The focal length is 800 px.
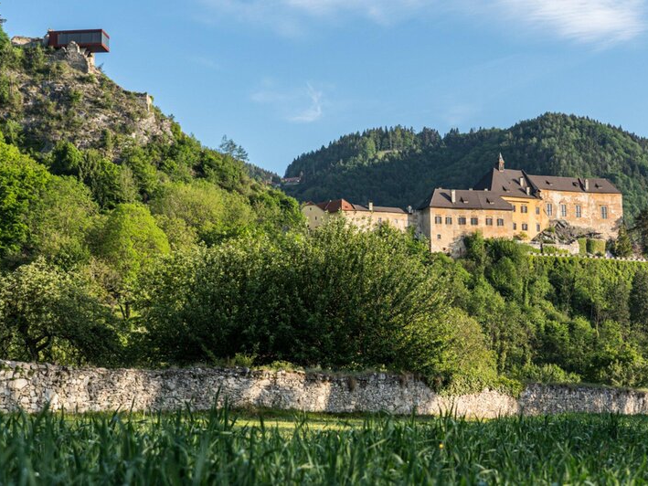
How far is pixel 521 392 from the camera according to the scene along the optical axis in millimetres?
31953

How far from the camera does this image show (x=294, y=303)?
32.3 meters

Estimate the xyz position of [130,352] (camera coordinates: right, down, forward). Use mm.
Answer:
(-8222, 4643, 34376)

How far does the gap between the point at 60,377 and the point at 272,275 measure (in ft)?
50.0

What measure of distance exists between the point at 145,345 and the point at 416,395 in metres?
12.4

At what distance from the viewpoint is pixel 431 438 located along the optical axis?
7.64m

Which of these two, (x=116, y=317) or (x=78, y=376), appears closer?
(x=78, y=376)

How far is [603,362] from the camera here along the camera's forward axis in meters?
72.8

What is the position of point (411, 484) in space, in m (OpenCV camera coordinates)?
(0.59, 1.63, 5.37)

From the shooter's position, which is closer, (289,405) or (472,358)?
(289,405)

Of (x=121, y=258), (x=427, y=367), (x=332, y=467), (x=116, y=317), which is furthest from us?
(x=121, y=258)

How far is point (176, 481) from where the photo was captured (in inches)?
189

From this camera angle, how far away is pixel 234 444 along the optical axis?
6249mm

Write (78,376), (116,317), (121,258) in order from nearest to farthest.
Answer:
(78,376) → (116,317) → (121,258)

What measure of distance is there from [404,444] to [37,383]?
14.8 m

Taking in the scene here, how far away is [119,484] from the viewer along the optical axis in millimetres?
5186

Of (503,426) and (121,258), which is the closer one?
(503,426)

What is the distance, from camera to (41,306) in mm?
34515

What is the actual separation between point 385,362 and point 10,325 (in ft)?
52.2

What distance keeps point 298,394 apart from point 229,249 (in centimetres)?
1449

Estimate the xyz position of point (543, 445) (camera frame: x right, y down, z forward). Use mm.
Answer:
(2298, 2122, 8279)

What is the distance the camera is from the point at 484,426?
9.62 m

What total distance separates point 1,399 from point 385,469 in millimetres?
14831
